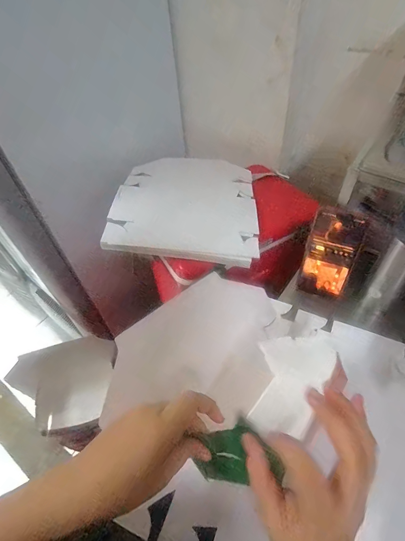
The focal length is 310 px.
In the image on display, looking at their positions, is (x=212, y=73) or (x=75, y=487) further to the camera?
(x=212, y=73)

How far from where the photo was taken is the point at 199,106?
0.820 meters

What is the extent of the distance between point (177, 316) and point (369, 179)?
1.030 ft

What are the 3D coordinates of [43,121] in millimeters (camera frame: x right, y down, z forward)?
(-371, -348, 728)

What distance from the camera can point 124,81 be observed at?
0.856m

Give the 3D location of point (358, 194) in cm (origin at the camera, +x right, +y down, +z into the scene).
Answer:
(22.0, -10.7, 44.1)

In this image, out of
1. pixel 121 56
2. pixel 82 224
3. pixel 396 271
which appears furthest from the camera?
pixel 82 224

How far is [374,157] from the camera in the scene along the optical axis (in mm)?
416

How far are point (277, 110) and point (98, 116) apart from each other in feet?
1.566

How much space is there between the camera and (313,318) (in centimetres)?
53.8

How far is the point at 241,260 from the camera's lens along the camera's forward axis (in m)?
0.583

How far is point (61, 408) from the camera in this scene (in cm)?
80.3

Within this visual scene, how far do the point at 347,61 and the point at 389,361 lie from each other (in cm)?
61.7

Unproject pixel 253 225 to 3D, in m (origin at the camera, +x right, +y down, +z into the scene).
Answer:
(0.105, -0.093, 0.645)

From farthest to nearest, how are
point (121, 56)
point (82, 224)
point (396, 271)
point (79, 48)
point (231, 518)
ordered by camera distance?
point (82, 224) → point (121, 56) → point (79, 48) → point (396, 271) → point (231, 518)

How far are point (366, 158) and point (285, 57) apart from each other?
378mm

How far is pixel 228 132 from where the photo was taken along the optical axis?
818 millimetres

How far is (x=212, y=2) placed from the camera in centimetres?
65.7

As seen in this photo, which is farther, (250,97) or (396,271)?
(250,97)

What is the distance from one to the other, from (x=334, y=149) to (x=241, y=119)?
0.246 meters

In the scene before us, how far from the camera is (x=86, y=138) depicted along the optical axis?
2.757 feet

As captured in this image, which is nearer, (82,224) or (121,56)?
(121,56)

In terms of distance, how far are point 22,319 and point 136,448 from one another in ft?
5.278
